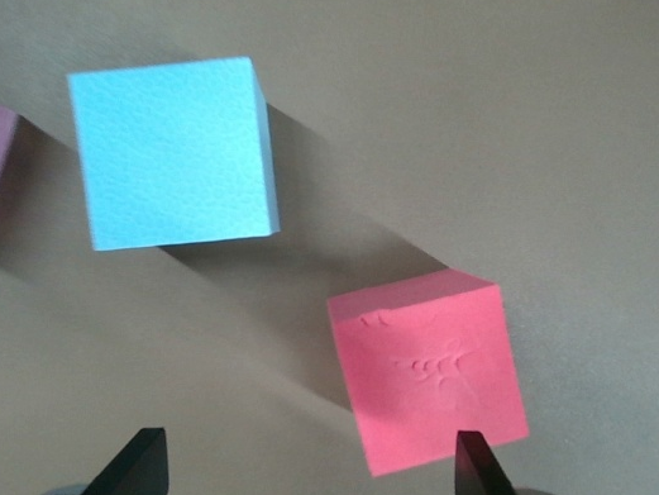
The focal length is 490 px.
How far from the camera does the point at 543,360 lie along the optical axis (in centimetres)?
23.6

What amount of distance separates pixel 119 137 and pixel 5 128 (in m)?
0.09

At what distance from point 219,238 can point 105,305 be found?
95mm

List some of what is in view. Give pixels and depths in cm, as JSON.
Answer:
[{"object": "light blue cube", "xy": [175, 153], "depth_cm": 16.7}, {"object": "red cube", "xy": [429, 371], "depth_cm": 17.4}]

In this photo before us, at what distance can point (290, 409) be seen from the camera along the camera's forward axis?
0.23 m

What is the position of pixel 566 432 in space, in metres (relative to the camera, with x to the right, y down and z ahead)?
(0.119, 0.093, 0.238)

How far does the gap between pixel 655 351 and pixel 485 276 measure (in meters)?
0.10

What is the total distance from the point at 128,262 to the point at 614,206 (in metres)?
0.23

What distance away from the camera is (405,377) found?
0.571 ft

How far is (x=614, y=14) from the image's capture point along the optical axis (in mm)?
229

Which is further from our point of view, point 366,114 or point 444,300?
point 366,114

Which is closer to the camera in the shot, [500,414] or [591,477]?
[500,414]

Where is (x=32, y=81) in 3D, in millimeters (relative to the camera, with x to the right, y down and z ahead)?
(-132, -74, 224)

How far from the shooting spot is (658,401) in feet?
0.78

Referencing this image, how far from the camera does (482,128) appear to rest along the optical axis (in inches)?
9.04

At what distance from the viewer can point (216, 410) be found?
234mm

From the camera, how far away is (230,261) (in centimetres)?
23.0
